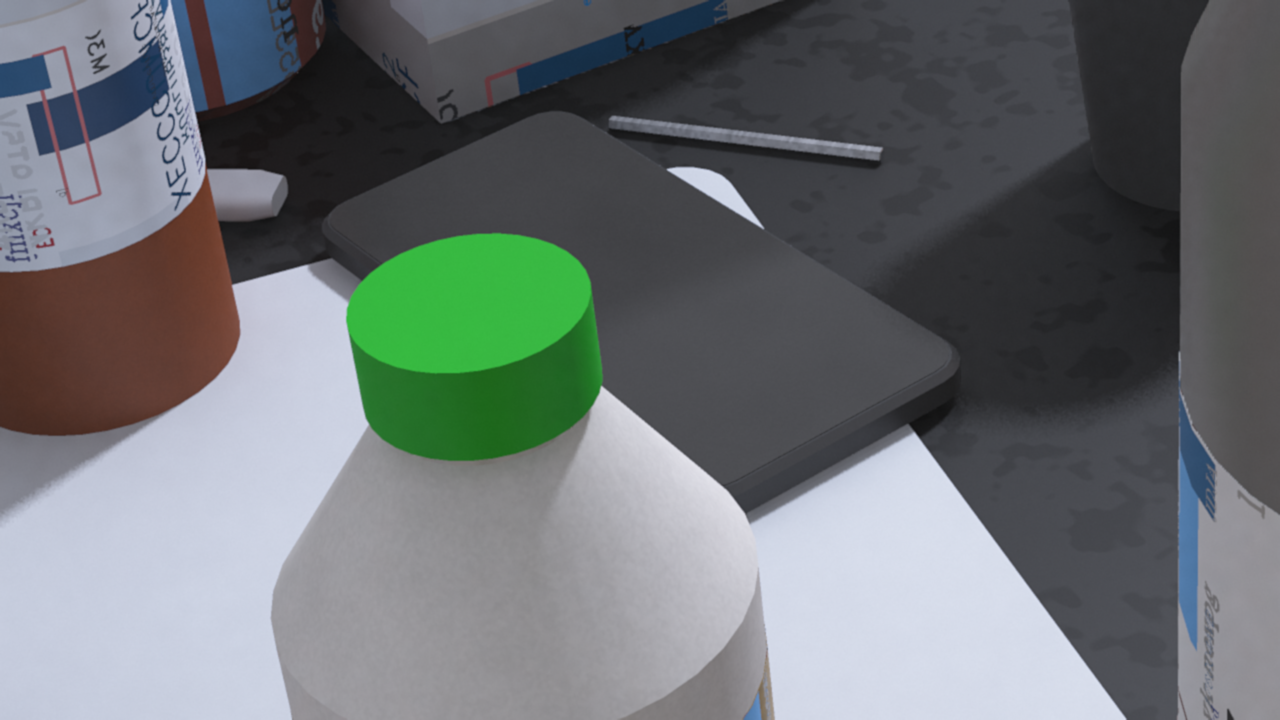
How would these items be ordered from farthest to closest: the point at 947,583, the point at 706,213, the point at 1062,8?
1. the point at 1062,8
2. the point at 706,213
3. the point at 947,583

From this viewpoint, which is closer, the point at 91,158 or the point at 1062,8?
the point at 91,158

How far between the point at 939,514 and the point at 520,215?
0.131 metres

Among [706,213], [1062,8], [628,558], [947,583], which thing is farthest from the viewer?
[1062,8]

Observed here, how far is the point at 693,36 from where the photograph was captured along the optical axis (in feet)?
2.307

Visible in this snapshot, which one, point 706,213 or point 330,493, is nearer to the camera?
point 330,493

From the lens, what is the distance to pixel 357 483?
366 mm

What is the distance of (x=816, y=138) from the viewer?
25.95 inches

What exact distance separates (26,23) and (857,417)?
0.561 ft

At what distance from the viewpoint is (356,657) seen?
36.2cm

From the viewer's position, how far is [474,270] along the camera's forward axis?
362mm

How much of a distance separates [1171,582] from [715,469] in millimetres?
86

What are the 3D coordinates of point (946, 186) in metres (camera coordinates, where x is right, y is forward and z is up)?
(0.067, 0.637, 0.038)

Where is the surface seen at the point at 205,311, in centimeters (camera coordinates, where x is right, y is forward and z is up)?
(-8.8, 59.5, 1.0)

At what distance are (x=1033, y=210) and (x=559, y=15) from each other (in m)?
0.126

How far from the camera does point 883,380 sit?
0.565m

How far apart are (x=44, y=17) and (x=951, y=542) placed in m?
0.192

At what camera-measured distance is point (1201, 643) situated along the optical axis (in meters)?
0.324

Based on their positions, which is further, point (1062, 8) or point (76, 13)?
point (1062, 8)

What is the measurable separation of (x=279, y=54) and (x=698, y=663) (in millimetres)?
357

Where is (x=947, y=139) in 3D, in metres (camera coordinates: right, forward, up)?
(0.068, 0.653, 0.049)

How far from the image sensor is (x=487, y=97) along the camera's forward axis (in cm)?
68.3

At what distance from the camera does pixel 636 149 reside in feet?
2.176
